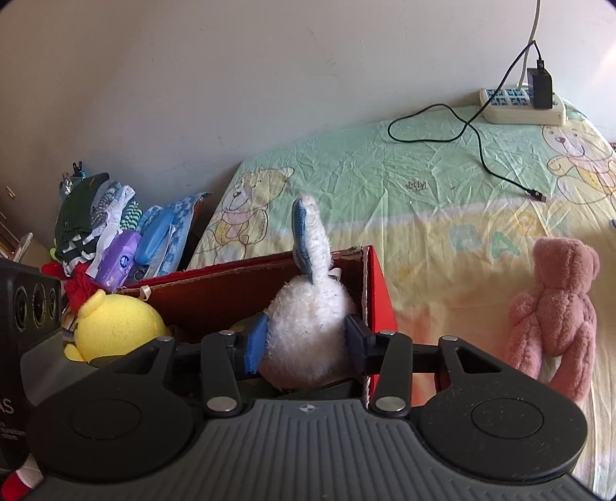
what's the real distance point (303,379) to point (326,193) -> approx 14.2 in
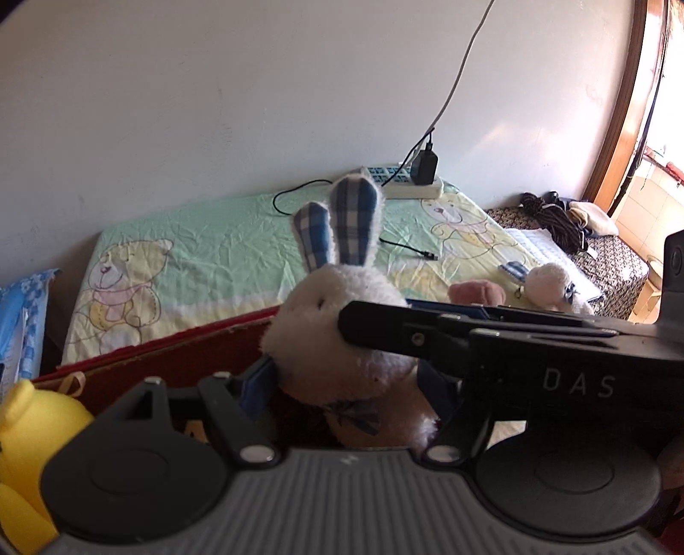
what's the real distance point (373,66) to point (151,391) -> approx 24.9 in
